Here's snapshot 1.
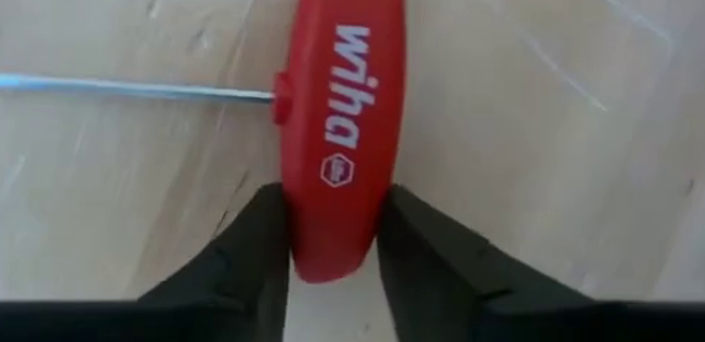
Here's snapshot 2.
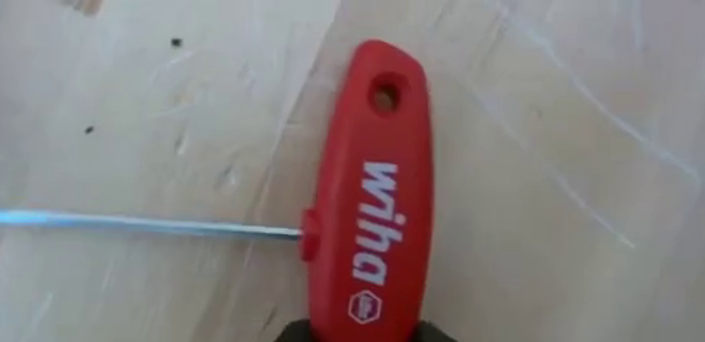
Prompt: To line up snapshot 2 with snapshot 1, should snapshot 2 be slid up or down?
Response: Up.

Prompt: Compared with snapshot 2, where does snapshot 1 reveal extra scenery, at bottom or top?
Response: Bottom.

